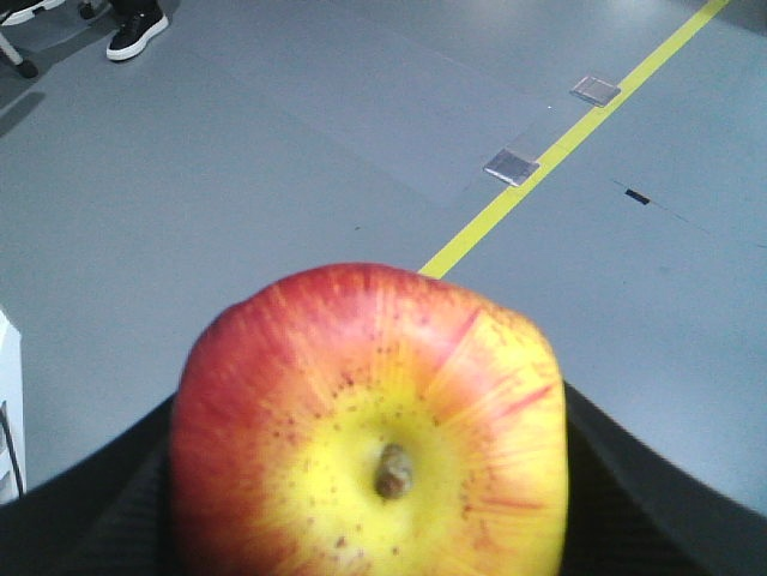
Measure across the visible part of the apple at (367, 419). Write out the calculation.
True size: about 6.3 cm
Edges: (171, 419), (565, 419)
Size in pixels = 565 - 171 = 394 px
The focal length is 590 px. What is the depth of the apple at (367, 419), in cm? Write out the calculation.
Depth = focal length * true size / size in pixels = 590 * 6.3 / 394 = 9.4 cm
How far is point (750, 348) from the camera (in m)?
1.325
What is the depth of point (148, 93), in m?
1.968
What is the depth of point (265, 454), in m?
0.087
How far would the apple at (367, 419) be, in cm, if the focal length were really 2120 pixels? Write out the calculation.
Depth = focal length * true size / size in pixels = 2120 * 6.3 / 394 = 33.9 cm
